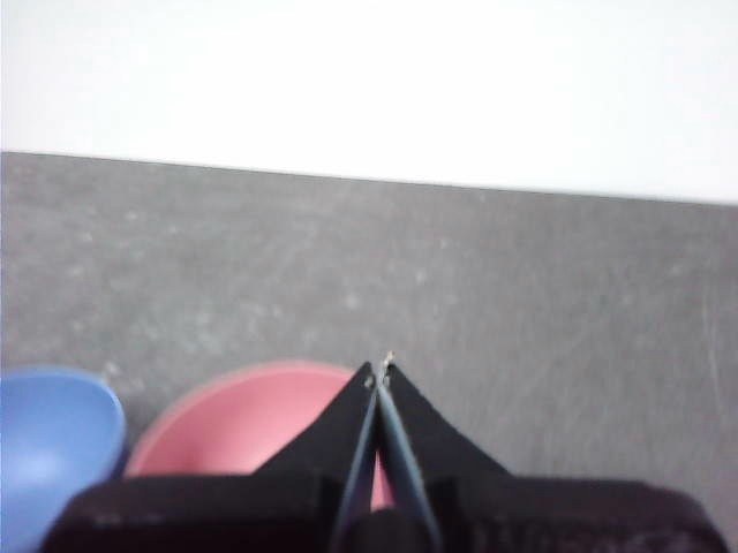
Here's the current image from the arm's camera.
If I drew a straight line from point (227, 158) to point (210, 324), how long would it be?
A) 83.9 centimeters B) 43.4 centimeters
B
Does the camera see point (347, 524) from a shorter distance than point (210, 324)?
A) Yes B) No
A
Tell me how far into the scene point (187, 293) sits, measured from the camera.
A) 109.9 centimeters B) 54.3 centimeters C) 222.2 centimeters D) 26.8 centimeters
B
closer one? point (227, 158) / point (128, 327)
A) point (227, 158) B) point (128, 327)
B
Please tell me the depth of point (369, 32) as seen from the camera.
A) 71.0 centimeters B) 142.0 centimeters C) 35.5 centimeters
A
How far does the camera sit from point (323, 166)?
A) 171.2 centimeters B) 354.4 centimeters C) 82.7 centimeters
C
